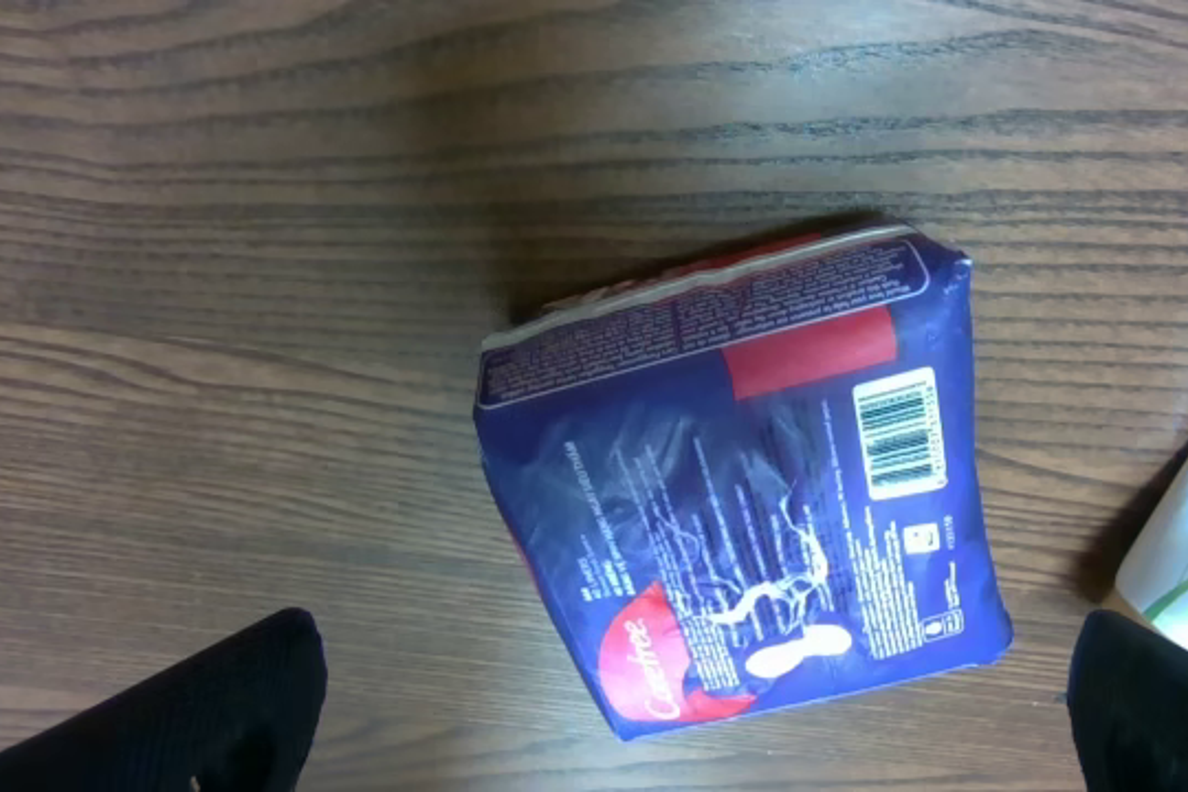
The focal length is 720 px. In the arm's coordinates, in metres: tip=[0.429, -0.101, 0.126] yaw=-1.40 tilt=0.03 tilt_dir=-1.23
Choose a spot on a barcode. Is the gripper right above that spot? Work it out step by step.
Barcode: at (896, 399)
Going straight down, the gripper lands at: (669, 405)
Error right in the image: about 0.052 m
Error up in the image: about 0.001 m
Image right, in the arm's axes = (cos(yaw), sin(yaw)) = (cos(-1.40), sin(-1.40)) = (0.170, -0.985)
Image up, in the arm's axes = (-sin(yaw), cos(yaw)) = (0.985, 0.170)
Move = error right * image right + error up * image up = 0.052 * (0.170, -0.985) + 0.001 * (0.985, 0.170) = (0.010, -0.051) m
Goal = tip + move = (0.429, -0.101) + (0.010, -0.051) = (0.439, -0.152) m
Distance to move = sqrt(0.010^2 + (-0.051)^2) = 0.052 m
Lined up (within 0.02 m)? 0.052 >= 0.02, so no
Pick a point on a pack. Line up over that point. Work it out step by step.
Pack: at (727, 408)
Going straight down, the gripper lands at: (669, 405)
Error right in the image: about 0.013 m
Error up in the image: about 0.000 m
Image right, in the arm's axes = (cos(yaw), sin(yaw)) = (cos(-1.40), sin(-1.40)) = (0.170, -0.985)
Image up, in the arm's axes = (-sin(yaw), cos(yaw)) = (0.985, 0.170)
Move = error right * image right + error up * image up = 0.013 * (0.170, -0.985) + 0.000 * (0.985, 0.170) = (0.002, -0.013) m
Goal = tip + move = (0.429, -0.101) + (0.002, -0.013) = (0.431, -0.114) m
Distance to move = sqrt(0.002^2 + (-0.013)^2) = 0.013 m
Already lined up (within 0.02 m)? 0.013 < 0.02, so yes
